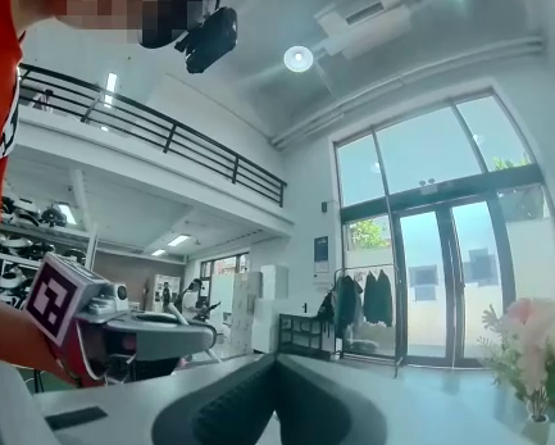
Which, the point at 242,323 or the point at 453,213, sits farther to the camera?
the point at 242,323

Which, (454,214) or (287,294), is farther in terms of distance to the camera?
(287,294)

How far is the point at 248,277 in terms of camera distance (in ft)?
12.088

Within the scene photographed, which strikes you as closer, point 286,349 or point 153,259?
point 286,349

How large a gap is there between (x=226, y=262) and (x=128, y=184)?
360.8cm

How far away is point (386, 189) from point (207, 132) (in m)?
3.060

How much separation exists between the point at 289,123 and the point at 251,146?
3.716ft

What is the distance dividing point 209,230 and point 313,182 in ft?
7.879

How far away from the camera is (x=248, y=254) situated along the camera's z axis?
4672 millimetres

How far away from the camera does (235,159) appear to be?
3.298 metres

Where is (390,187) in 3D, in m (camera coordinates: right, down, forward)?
(1.782, -0.594, 2.857)

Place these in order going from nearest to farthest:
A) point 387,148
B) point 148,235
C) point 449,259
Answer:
point 449,259, point 387,148, point 148,235

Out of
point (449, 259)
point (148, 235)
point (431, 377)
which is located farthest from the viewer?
point (148, 235)

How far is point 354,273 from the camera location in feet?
8.985

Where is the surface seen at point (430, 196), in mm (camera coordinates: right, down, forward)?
(2162, -435, 2372)

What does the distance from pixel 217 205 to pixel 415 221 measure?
112.81 inches

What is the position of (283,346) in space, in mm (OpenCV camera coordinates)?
(106, 2045, 2783)

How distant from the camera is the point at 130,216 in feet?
11.224

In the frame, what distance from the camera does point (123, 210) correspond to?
126.27 inches

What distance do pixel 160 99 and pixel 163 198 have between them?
1617mm

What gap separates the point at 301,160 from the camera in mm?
4023

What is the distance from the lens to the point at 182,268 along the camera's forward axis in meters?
6.407

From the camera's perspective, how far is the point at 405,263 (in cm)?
239.6
